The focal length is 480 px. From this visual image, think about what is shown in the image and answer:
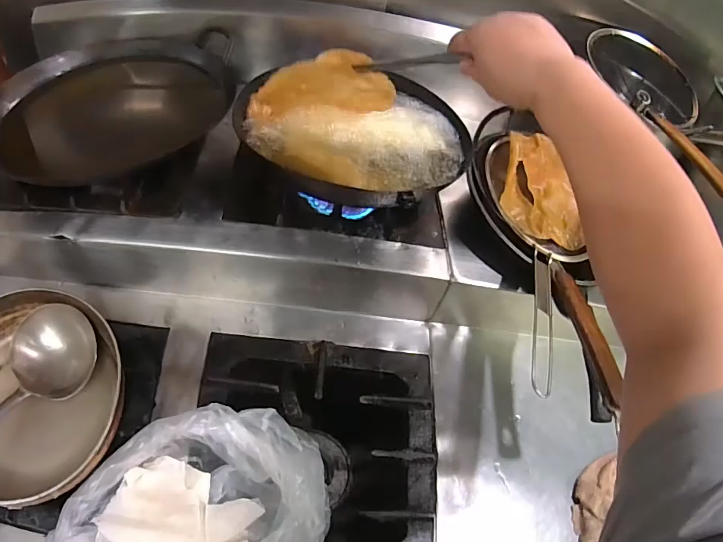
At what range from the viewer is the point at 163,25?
2.376 ft

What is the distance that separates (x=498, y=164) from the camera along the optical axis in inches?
28.66

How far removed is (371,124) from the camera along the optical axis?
664 millimetres

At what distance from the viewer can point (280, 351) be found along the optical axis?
2.085 ft

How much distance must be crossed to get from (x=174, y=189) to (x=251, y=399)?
1.047ft

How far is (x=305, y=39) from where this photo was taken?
919mm

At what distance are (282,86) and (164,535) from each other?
508mm

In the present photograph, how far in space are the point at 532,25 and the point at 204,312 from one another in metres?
0.542

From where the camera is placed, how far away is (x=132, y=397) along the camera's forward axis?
53.9cm

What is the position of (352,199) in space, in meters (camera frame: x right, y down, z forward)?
(-0.010, -0.092, 0.619)

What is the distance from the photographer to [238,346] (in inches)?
24.81

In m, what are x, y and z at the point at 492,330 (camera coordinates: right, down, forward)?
(0.209, 0.088, 0.736)

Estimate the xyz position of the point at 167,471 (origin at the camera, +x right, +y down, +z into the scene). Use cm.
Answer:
(-21.8, 22.9, 48.4)

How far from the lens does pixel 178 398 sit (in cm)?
56.5

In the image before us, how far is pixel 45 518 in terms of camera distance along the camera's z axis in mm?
413

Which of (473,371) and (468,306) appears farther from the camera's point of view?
(468,306)

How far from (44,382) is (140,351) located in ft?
0.454

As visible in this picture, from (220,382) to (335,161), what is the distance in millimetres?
321

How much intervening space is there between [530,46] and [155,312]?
566mm
